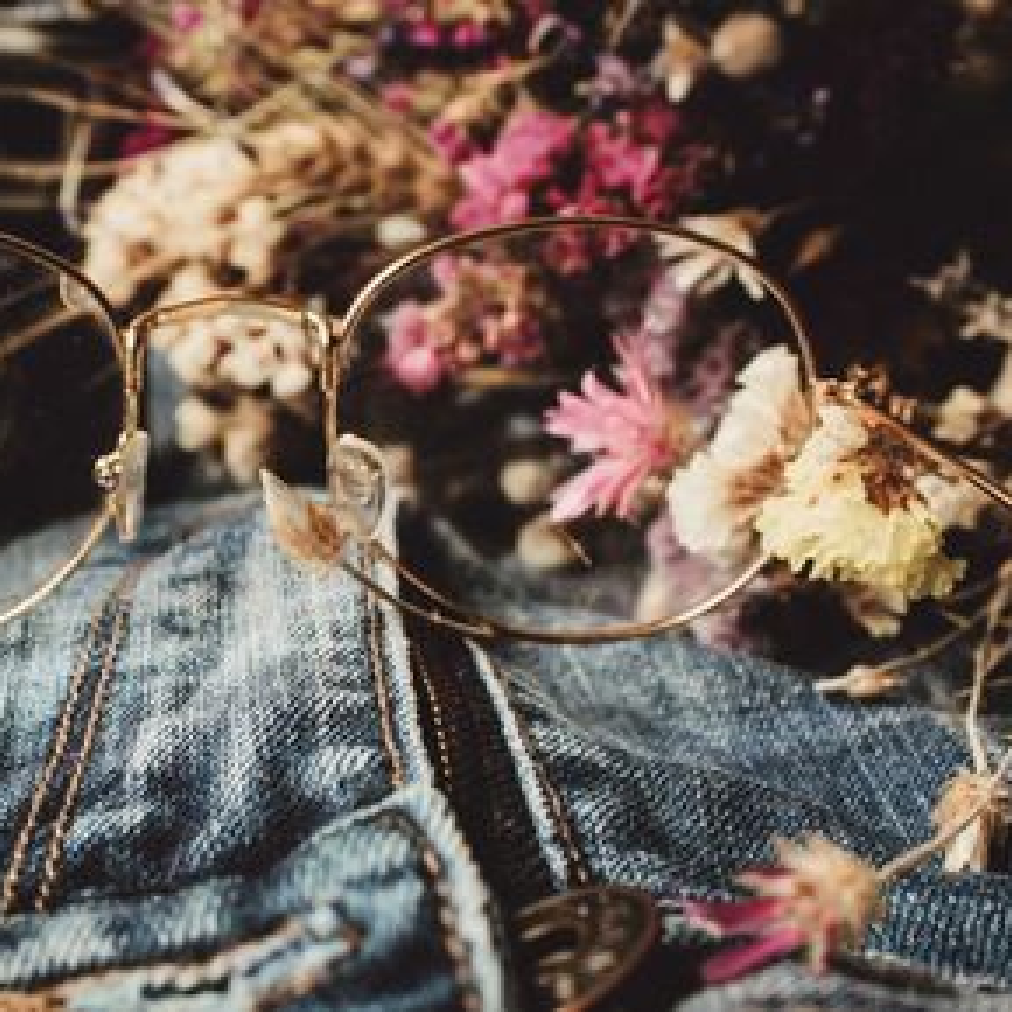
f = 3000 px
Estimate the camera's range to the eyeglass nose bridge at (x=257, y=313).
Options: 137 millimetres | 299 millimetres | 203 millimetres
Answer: 299 millimetres
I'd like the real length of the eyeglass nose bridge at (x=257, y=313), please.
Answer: 20 millimetres.
